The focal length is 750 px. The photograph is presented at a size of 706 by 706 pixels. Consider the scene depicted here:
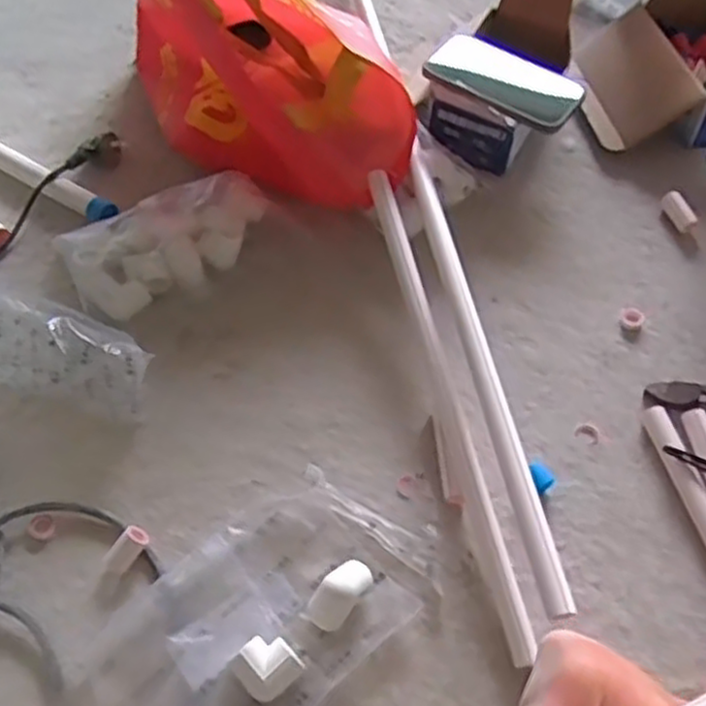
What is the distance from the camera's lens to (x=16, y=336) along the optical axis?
65.3cm

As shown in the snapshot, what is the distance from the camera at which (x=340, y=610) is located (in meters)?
0.55

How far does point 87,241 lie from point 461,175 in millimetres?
384

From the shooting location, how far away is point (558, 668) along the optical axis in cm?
21.3

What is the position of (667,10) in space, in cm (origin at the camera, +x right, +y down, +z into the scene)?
(37.9, -41.2, 89.7)

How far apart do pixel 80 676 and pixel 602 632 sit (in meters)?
0.39

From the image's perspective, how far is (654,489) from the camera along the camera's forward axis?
2.059ft

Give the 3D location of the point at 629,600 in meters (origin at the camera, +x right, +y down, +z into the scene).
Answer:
(0.216, 0.194, 0.583)

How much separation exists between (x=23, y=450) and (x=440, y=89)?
0.53 meters

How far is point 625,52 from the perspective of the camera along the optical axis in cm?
83.9

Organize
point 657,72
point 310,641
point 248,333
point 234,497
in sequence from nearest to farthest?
point 310,641 < point 234,497 < point 248,333 < point 657,72

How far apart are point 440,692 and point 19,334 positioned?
0.46 m

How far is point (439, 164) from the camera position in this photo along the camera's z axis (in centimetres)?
75.9

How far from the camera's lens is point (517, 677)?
552mm

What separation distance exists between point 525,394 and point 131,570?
14.59 inches

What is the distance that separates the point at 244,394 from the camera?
0.69m

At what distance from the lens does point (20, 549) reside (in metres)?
0.61

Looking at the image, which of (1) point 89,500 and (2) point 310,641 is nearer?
(2) point 310,641

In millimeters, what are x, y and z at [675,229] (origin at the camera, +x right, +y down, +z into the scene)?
(336, -129, 778)

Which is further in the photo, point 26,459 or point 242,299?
point 242,299

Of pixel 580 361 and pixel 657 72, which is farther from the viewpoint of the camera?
pixel 657 72

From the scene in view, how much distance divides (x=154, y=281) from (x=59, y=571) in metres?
0.28

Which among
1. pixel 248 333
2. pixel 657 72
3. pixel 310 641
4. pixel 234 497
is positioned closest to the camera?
pixel 310 641
